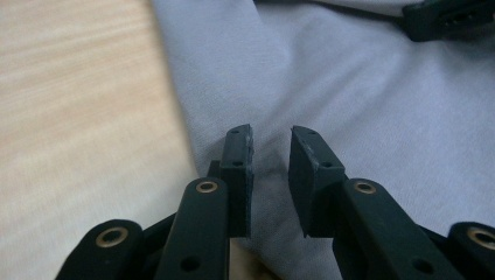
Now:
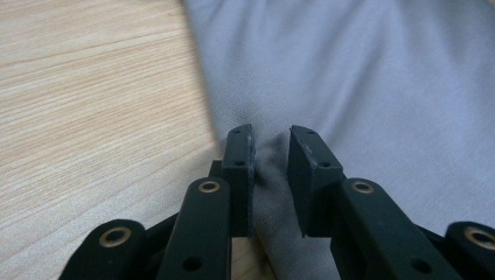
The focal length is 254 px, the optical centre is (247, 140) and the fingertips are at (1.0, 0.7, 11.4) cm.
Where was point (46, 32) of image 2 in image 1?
[20, 24]
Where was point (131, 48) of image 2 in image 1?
[105, 39]
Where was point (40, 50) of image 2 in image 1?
[14, 43]
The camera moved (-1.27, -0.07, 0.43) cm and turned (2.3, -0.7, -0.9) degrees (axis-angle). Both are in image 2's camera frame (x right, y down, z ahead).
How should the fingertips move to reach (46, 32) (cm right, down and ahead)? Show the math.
Same point in image 1: (20, 24)
Lens distortion: small
Corrected for the turn = (20, 24) rotated by (-2.3, 0.7, 0.9) degrees = (31, 34)
Disparity in x = 31 - 46 = -15 px
Pixels from centre = 31 - 247 = -216 px
Depth = (focal length * move right - pixels from centre * move ahead) / disparity = (254 * (-1.27) - (-216) * 0.43) / (-15) = (-322.58 - (-92.88)) / (-15) = -229.7 / (-15) = 15.3 cm
Right of the camera: about -12.3 cm
Down from the camera: about -6.6 cm
From the fingertips = (right, down, depth) - fingertips = (-12.3, -6.6, 15.3) - (1.0, 0.7, 11.4) = (-13.3, -7.3, 3.9) cm
Is that point where the fingertips would close? no
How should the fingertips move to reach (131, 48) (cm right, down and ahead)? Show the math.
Same point in image 1: (105, 39)
Lens distortion: small
Corrected for the turn = (105, 39) rotated by (-2.3, 0.7, 0.9) degrees = (113, 49)
Disparity in x = 113 - 131 = -18 px
Pixels from centre = 113 - 247 = -134 px
Depth = (focal length * move right - pixels from centre * move ahead) / disparity = (254 * (-1.27) - (-134) * 0.43) / (-18) = (-322.58 - (-57.62)) / (-18) = -264.96 / (-18) = 14.7 cm
Right of the camera = (x - centre x) * depth / focal length = (131 - 247) * 14.7 / 254 = -6.7 cm
Down from the camera = (y - centre y) * depth / focal length = (48 - 140) * 14.7 / 254 = -5.3 cm
From the fingertips = (right, down, depth) - fingertips = (-6.7, -5.3, 14.7) - (1.0, 0.7, 11.4) = (-7.7, -6.0, 3.3) cm
Is that point where the fingertips would close? no
